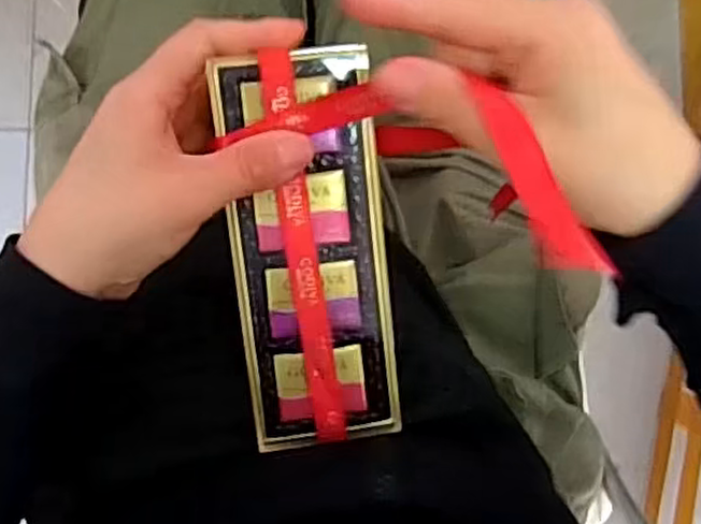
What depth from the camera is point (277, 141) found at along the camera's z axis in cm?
29.3

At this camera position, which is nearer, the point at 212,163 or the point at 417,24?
the point at 417,24

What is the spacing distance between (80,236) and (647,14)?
102.0 cm

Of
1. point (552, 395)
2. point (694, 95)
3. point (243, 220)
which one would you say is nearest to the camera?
point (243, 220)

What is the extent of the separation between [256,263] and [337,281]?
0.035 metres

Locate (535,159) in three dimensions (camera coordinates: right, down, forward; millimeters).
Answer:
(59, -33, 240)

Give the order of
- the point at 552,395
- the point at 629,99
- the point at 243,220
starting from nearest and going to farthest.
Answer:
1. the point at 629,99
2. the point at 243,220
3. the point at 552,395

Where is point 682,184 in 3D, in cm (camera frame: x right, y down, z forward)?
(10.7, -2.5, 24.2)

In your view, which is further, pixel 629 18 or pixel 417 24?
pixel 629 18

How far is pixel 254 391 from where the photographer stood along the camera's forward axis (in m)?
0.326

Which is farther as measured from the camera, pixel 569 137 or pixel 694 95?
pixel 694 95

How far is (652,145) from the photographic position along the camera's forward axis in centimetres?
23.8

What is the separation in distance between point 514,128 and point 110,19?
353 mm

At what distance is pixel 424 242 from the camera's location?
0.434 m

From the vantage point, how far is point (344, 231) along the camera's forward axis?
1.053 feet

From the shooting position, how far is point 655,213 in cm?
24.3

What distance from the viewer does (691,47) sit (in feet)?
3.484

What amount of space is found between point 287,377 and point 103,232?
4.10 inches

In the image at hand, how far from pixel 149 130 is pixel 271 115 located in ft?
0.157

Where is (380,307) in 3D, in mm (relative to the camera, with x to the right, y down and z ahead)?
(13, 20, 330)

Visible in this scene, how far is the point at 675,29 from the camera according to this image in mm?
1068

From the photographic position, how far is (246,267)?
1.039 feet

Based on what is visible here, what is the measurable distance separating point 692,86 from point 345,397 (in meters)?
0.920
